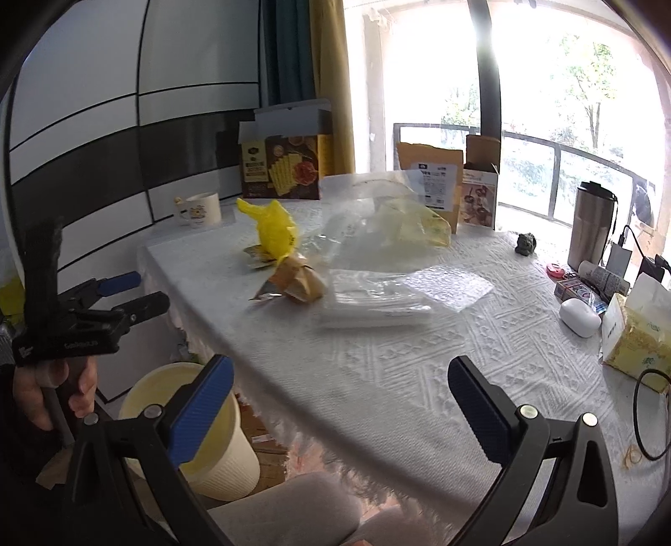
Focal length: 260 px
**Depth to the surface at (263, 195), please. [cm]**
86.1 centimetres

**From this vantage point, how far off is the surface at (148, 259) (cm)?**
52.1 centimetres

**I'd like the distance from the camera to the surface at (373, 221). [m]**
0.358 metres

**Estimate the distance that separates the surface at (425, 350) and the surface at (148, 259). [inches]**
25.5 inches

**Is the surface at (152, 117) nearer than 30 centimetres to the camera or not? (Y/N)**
N

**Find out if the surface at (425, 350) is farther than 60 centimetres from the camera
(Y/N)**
N

